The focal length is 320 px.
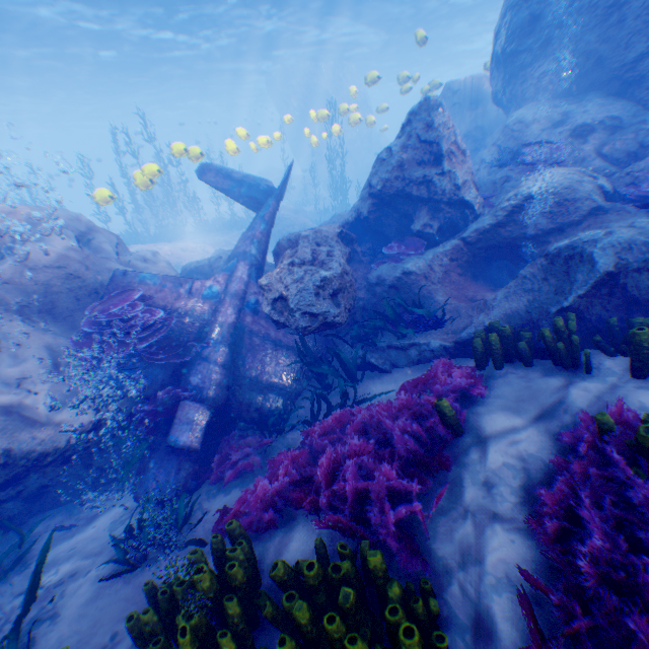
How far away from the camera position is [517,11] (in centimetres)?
914

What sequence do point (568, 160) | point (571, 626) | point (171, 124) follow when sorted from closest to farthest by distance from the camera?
point (571, 626)
point (568, 160)
point (171, 124)

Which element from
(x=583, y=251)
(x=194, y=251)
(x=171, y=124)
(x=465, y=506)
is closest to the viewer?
(x=465, y=506)

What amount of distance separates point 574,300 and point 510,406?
1947 mm

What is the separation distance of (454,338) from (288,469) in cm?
369

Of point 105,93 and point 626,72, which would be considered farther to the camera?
point 105,93

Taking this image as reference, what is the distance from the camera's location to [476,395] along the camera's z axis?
4.62 m

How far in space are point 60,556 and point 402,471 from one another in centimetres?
537

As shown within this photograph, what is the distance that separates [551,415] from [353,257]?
21.0 feet

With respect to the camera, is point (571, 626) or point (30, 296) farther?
point (30, 296)

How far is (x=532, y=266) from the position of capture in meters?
5.50

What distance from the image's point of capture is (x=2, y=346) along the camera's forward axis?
589cm

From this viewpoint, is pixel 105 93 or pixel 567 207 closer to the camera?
pixel 567 207

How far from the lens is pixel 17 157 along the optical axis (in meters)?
78.8

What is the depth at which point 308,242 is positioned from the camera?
302 inches

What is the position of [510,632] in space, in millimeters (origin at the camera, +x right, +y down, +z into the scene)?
(1371, 2267, 2391)

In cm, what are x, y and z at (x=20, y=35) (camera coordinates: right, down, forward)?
(-1815, -1724, 1939)

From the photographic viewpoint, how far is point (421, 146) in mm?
7957

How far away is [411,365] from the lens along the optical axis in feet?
21.8

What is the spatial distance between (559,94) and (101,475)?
593 inches

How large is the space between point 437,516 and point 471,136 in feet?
52.1

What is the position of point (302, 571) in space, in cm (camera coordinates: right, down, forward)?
(-20, 225, 296)

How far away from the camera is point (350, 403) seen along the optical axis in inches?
262
